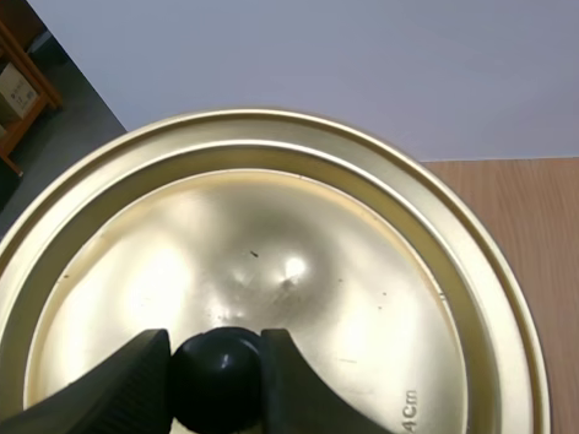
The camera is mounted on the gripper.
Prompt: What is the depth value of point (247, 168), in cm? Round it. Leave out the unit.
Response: 15

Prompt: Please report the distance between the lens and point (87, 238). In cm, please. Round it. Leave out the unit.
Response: 15

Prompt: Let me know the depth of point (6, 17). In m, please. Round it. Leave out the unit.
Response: 2.31

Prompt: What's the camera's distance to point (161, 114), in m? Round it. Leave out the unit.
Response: 0.57

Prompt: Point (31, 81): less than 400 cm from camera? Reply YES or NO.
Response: YES

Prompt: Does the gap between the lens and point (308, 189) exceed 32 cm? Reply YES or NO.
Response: NO

